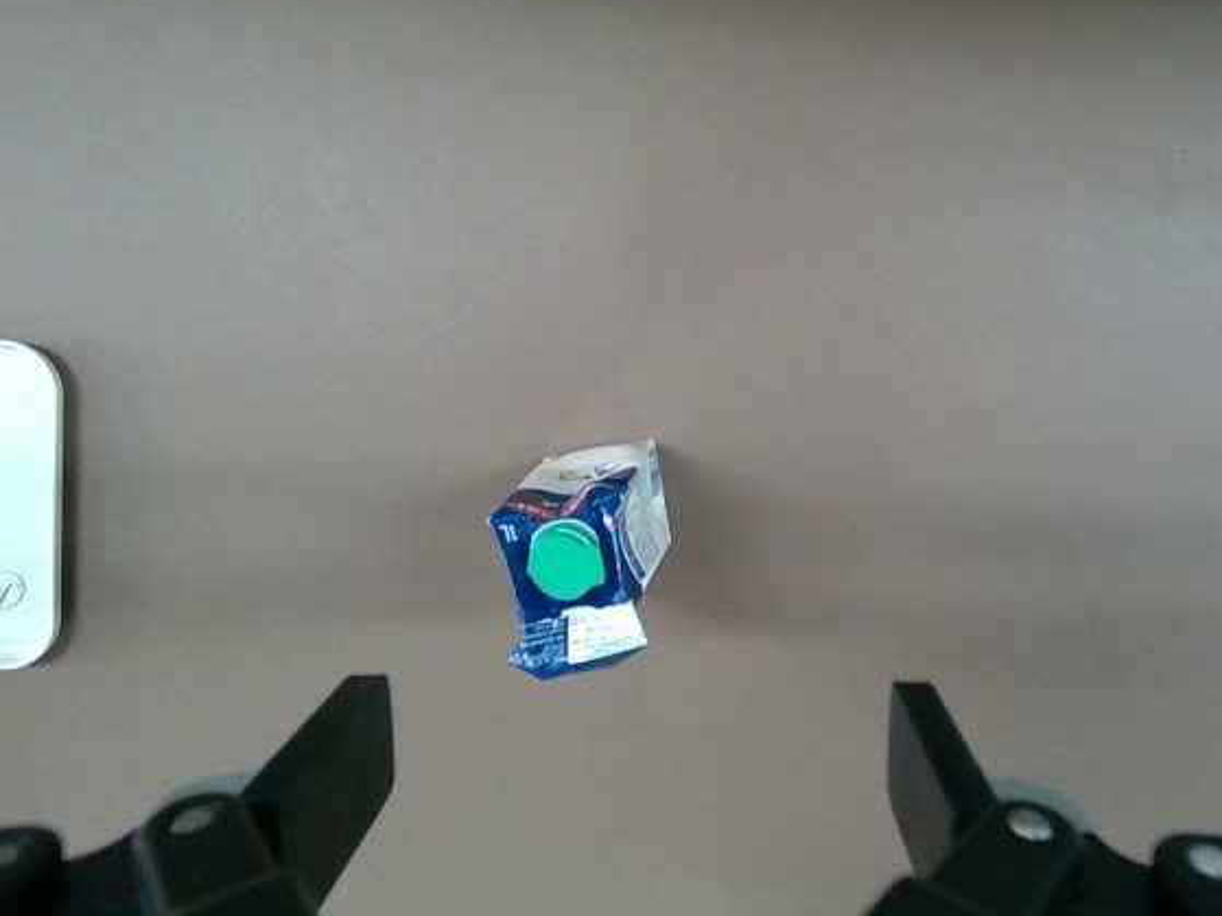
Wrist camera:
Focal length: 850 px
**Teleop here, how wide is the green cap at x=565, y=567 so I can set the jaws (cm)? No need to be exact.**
3 cm

